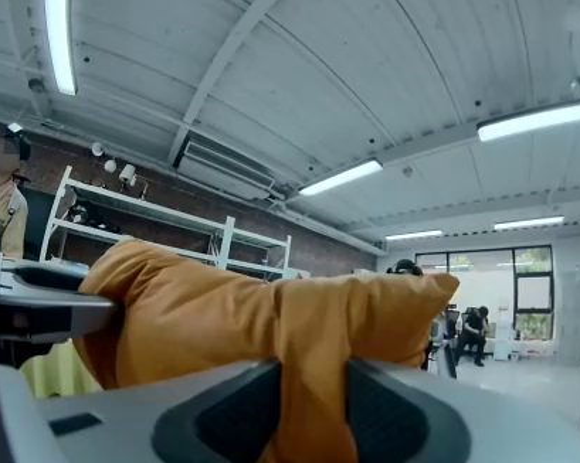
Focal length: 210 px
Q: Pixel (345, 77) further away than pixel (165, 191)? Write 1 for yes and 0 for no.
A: 0
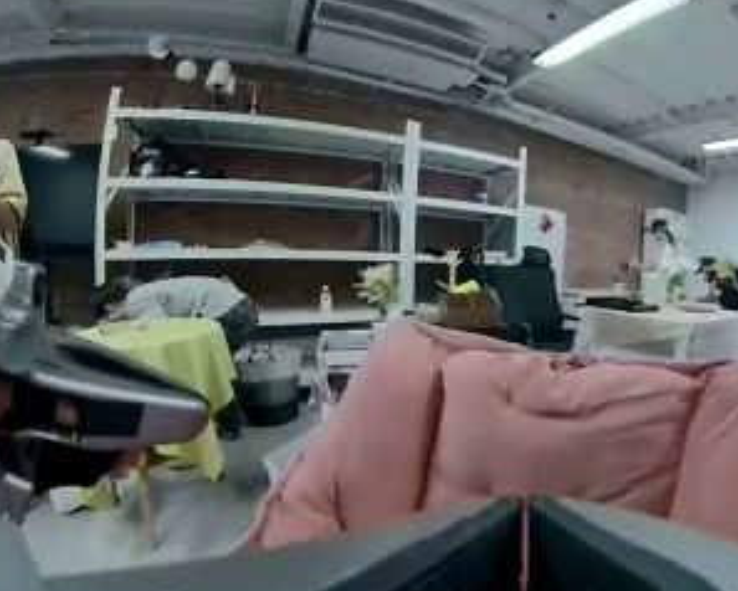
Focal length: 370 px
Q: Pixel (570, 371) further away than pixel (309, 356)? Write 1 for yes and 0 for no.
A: 0
